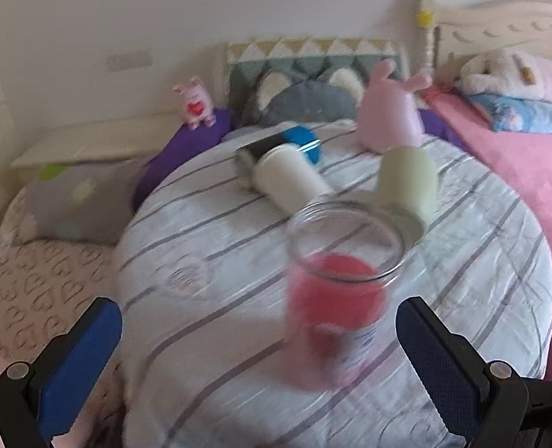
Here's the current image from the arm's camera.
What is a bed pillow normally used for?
Resting your head on
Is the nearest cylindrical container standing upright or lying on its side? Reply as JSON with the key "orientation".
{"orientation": "upright"}
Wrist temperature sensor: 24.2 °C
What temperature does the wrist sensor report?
24.2 °C
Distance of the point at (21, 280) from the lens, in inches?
From the viewpoint of this photo, the point at (21, 280) is 34.9 inches away.
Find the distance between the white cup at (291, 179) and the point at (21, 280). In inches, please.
A straight line from the white cup at (291, 179) to the point at (21, 280) would be 41.6 inches long.
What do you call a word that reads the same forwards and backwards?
A palindrome
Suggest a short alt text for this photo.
Robot gripper facing containers on a striped surface
